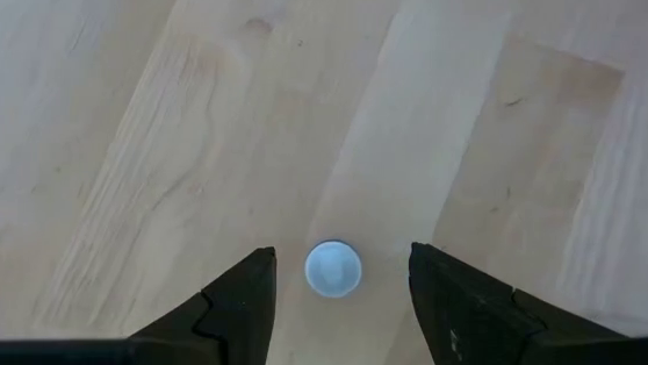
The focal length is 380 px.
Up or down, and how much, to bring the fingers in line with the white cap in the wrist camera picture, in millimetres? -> 17 millimeters down
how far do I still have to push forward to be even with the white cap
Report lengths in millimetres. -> 22 millimeters
